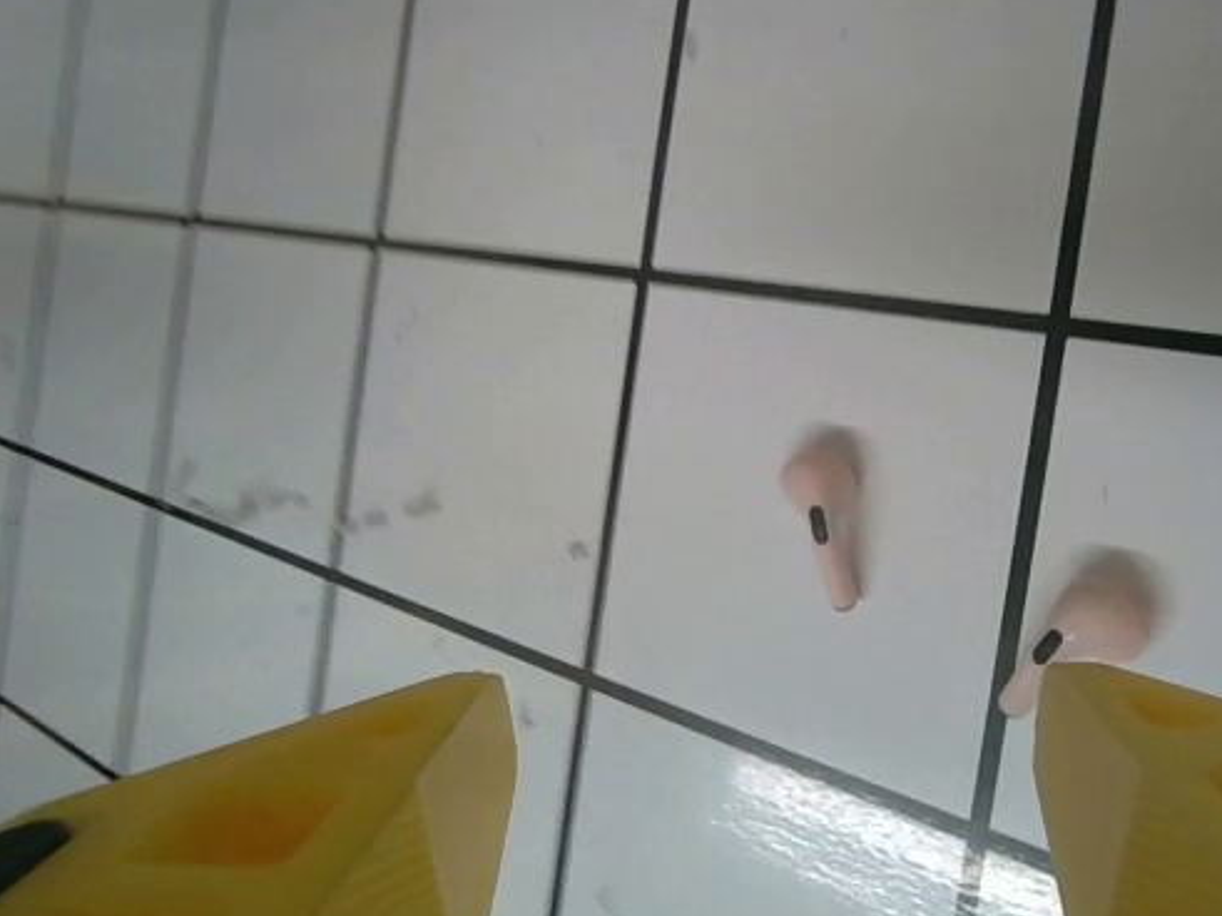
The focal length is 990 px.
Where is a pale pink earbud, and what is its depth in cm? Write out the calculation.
Pixel: (820, 481)
Endpoints: (812, 436), (841, 610)
Span in the image = √((841 − 812)² + (610 − 436)²) = 176 px
Real span ≈ 3.7 cm
Distance from the camera = focal length × real span ÷ span in the image = 990 × 3.7 ÷ 176 = 20.8 cm
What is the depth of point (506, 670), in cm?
25.6
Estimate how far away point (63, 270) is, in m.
0.387
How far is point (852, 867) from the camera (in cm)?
20.4
